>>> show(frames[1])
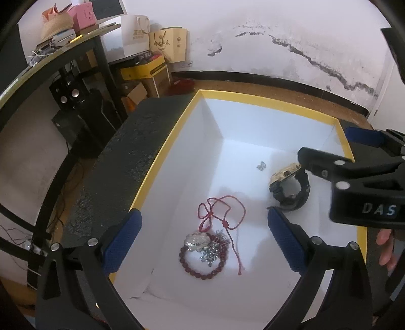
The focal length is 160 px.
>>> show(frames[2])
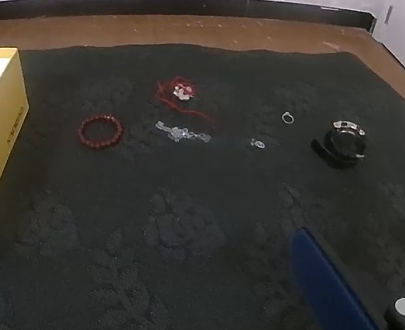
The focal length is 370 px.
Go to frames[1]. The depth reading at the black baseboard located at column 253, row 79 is 1.315 metres.
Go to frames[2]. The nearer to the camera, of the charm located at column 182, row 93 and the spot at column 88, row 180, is the spot at column 88, row 180.
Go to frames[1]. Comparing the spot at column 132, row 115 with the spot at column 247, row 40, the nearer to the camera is the spot at column 132, row 115.
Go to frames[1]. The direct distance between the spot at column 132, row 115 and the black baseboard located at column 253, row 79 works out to 1.355 metres.
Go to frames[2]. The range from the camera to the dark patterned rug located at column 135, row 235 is 0.406 metres.
